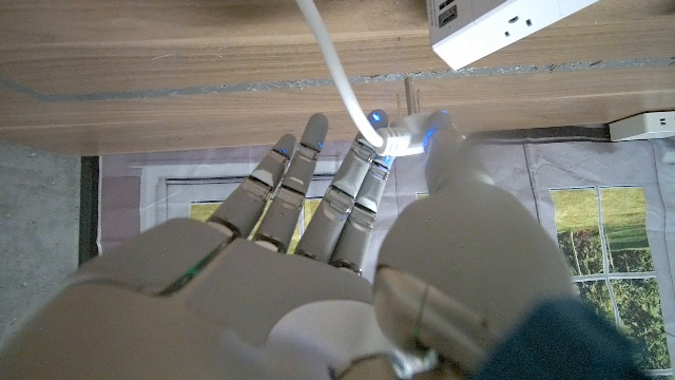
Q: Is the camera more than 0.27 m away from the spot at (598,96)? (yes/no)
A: yes
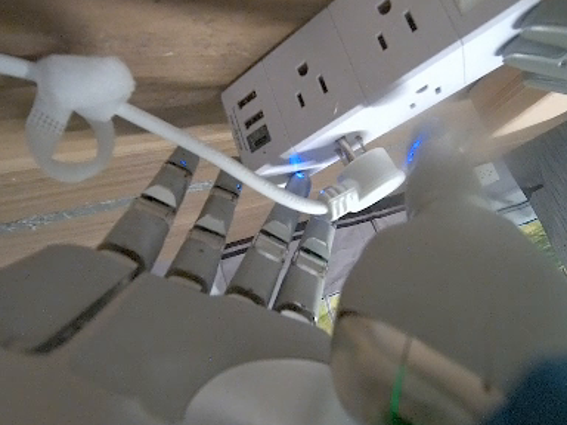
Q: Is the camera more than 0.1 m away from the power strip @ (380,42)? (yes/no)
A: yes
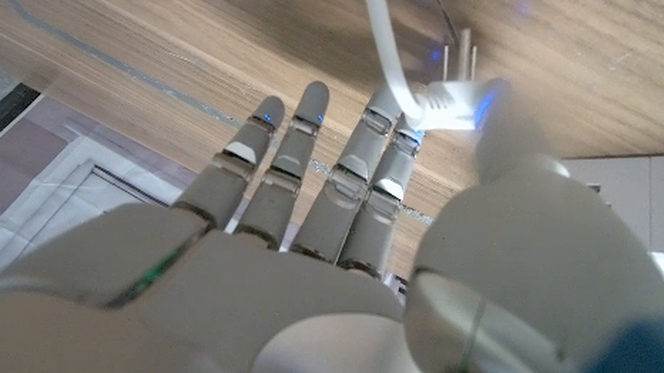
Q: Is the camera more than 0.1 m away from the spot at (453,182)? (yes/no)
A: yes
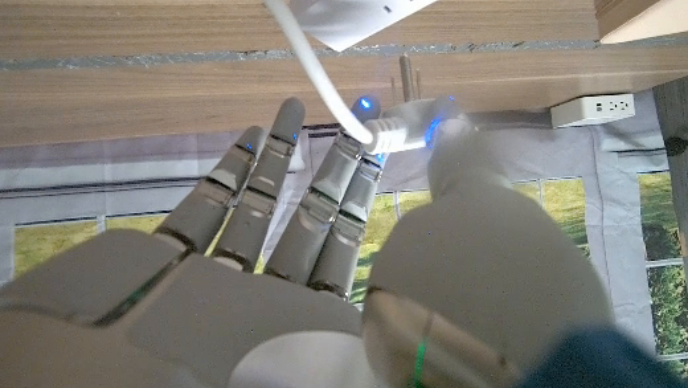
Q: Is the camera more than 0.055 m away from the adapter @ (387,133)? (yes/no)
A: yes
